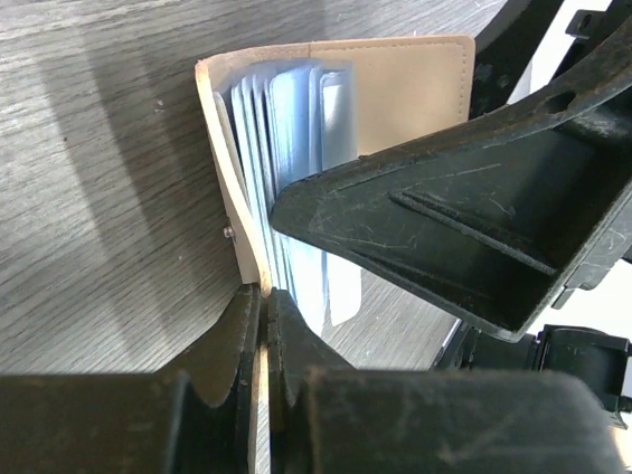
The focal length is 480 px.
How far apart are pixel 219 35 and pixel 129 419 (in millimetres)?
159

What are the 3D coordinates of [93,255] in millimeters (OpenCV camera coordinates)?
(-66, 5, 136)

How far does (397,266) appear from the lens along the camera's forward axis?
5.95 inches

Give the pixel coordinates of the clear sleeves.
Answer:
[293,111]

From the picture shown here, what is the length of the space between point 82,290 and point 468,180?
11.5cm

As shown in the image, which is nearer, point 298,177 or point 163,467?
point 163,467

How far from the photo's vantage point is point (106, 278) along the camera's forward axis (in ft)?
0.465

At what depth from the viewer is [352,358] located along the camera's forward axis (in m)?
0.305

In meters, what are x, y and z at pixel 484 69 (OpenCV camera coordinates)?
(0.064, -0.064, 0.189)

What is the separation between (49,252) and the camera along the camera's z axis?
125 millimetres

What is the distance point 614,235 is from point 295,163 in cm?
9.3

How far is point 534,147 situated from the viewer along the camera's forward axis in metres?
0.135

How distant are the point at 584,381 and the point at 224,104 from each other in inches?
17.31

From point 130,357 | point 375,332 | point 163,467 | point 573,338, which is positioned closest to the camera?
point 163,467

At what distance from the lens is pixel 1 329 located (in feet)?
0.383

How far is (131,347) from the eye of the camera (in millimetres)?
154

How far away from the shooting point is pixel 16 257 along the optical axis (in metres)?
0.117

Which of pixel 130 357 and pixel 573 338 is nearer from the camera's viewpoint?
pixel 130 357
